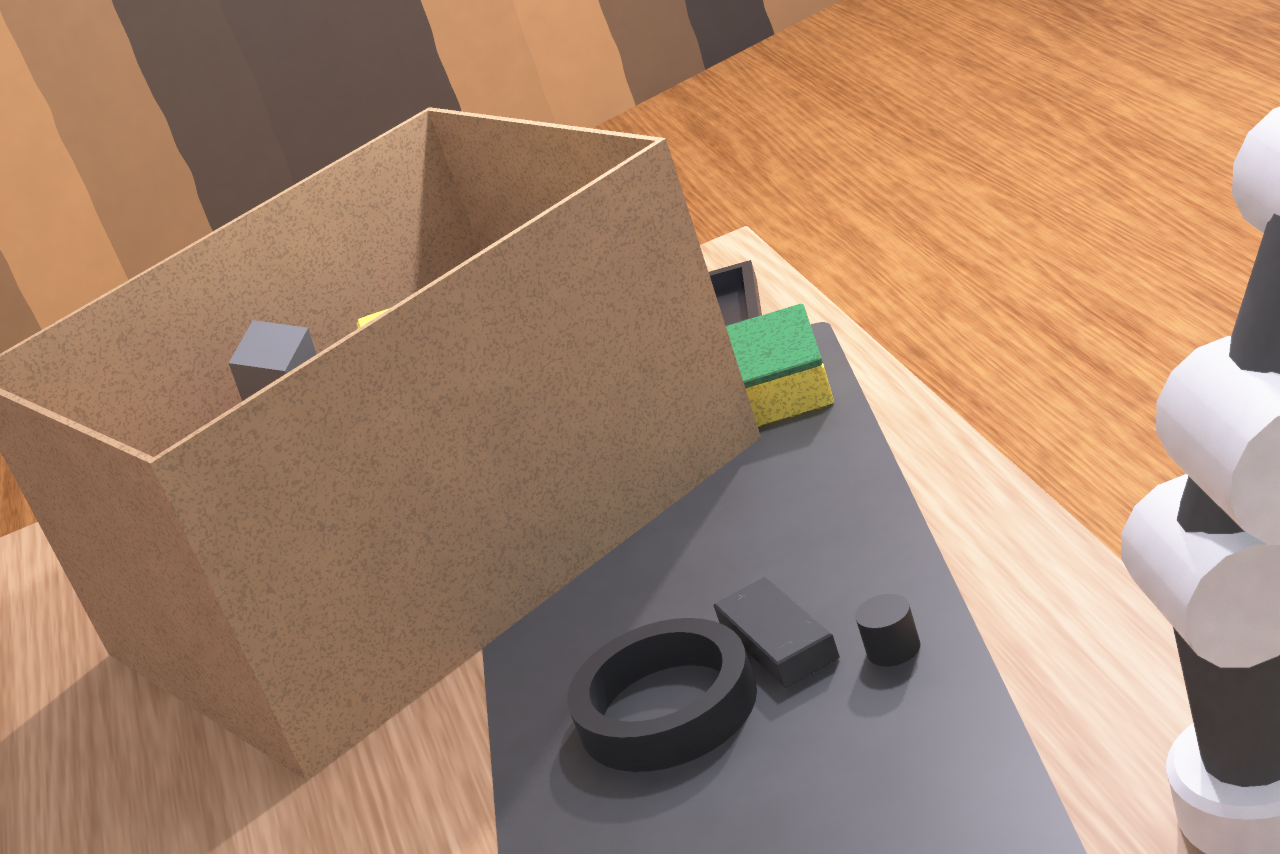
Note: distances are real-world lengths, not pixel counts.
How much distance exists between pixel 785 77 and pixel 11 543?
8.854 feet

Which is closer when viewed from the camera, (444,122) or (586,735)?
(586,735)

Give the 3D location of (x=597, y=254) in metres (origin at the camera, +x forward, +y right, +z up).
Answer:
(1.203, -0.026, 0.104)

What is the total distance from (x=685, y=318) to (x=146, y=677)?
420 millimetres

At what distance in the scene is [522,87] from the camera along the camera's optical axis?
397.2cm

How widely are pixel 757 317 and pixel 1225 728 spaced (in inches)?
23.64

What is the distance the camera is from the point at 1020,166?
329.5cm

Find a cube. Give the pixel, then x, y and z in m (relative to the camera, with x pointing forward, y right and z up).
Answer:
(268, 355), at (1.285, -0.240, 0.046)

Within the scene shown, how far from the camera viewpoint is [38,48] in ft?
11.409

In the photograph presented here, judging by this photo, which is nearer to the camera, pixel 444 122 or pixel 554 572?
pixel 554 572

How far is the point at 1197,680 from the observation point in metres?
0.847

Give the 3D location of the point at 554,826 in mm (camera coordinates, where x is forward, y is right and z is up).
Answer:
(1039, -45, -208)

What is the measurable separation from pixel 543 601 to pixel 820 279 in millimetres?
1989

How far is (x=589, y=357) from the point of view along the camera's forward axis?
1215mm

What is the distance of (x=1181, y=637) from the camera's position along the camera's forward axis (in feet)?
2.763

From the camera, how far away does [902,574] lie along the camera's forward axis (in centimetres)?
113.9

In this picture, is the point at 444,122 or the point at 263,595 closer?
the point at 263,595

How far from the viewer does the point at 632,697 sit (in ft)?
3.661

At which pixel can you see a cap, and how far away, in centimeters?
(888, 630), 105.7 centimeters
